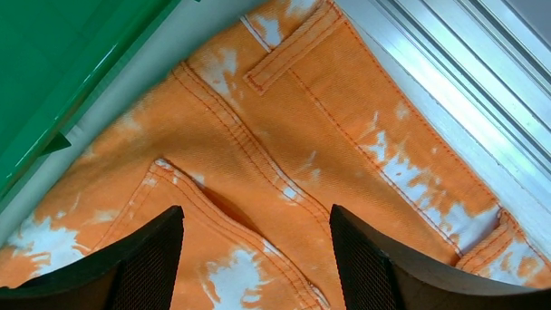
Aligning the TCP with the green tray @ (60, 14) requires a shift to the left.
Aligning the TCP with the cloth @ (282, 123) requires a shift to the right.
Measured along the approach axis, the fingertips are short of the green tray by 12.8 centimetres.
The gripper's remaining advance to be level with the cloth is 6.8 centimetres.
